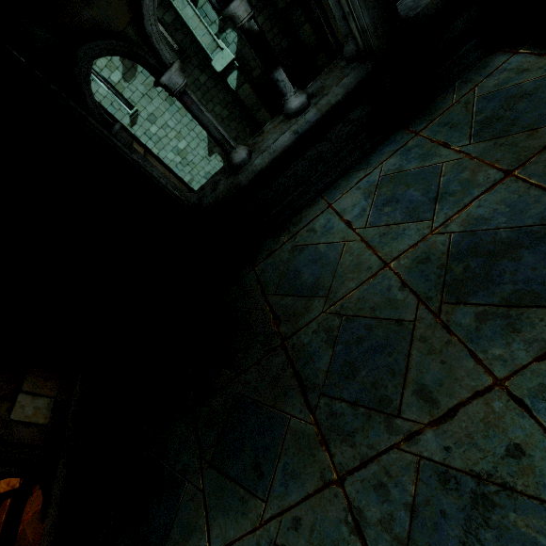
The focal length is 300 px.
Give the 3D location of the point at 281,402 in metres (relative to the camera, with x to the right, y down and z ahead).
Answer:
(0.09, 1.27, 2.92)

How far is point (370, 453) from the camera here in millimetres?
2229

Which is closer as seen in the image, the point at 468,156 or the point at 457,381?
the point at 457,381

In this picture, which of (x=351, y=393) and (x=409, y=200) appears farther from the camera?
(x=409, y=200)

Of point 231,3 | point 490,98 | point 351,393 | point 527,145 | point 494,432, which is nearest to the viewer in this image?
point 494,432

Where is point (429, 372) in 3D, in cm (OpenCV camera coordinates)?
(122, 77, 227)

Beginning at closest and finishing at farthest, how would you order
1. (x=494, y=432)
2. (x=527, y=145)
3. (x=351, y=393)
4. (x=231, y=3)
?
(x=494, y=432)
(x=351, y=393)
(x=527, y=145)
(x=231, y=3)

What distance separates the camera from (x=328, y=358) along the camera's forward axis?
2.86 meters

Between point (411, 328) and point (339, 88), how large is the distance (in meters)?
2.86

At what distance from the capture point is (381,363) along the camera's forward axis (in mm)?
2528

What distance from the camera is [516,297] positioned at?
2181 mm

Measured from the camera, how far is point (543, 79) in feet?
9.99

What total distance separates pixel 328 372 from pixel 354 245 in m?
1.45

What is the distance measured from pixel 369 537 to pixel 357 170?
3.83 meters

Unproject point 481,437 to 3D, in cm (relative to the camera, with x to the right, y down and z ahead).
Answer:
(137, 107, 189)

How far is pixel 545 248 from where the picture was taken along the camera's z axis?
2.23 meters

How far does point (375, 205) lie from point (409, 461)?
2.60 m

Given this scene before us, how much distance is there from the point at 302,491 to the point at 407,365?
1.32 metres

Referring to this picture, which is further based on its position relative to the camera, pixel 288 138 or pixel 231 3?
pixel 288 138

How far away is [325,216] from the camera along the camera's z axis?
397 cm

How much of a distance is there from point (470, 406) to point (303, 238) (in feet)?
8.52

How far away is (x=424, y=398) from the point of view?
2.20 m

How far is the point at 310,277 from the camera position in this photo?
3563 millimetres
